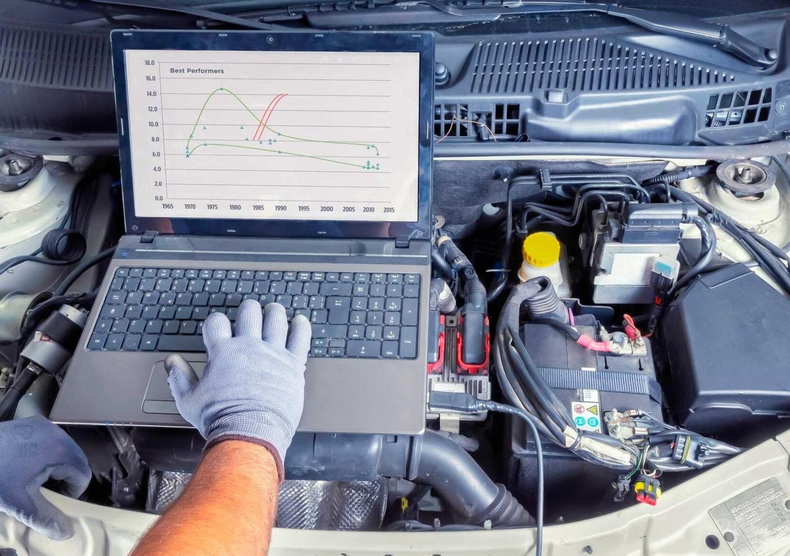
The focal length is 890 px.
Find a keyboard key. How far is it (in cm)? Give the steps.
Position in the image: (181, 343)
Endpoints: (159, 343), (205, 344)
Size in pixels = sqrt((205 - 159)^2 + (344 - 343)^2) = 46 px
Physical size: about 5.1 cm
Distance = focal length * physical size / size in pixels = 890 * 5.1 / 46 = 98.7 cm
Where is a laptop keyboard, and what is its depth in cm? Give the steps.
Position in the image: (303, 293)
Endpoints: (102, 307), (417, 309)
Size in pixels = sqrt((417 - 102)^2 + (309 - 307)^2) = 315 px
Physical size: about 35.8 cm
Distance = focal length * physical size / size in pixels = 890 * 35.8 / 315 = 101.1 cm
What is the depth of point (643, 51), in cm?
111.4
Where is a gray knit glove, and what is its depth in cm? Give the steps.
Position in the image: (246, 378)
Endpoints: (207, 446), (281, 306)
Size in pixels = sqrt((281 - 207)^2 + (446 - 306)^2) = 158 px
Physical size: about 16.2 cm
Distance = focal length * physical size / size in pixels = 890 * 16.2 / 158 = 91.3 cm
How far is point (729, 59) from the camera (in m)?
1.11
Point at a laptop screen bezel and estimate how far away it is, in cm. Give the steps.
Position in the image: (279, 44)
Endpoints: (115, 110), (431, 141)
Size in pixels = sqrt((431 - 115)^2 + (141 - 110)^2) = 318 px
Physical size: about 36.0 cm
Distance = focal length * physical size / size in pixels = 890 * 36.0 / 318 = 100.8 cm
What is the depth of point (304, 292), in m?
1.03
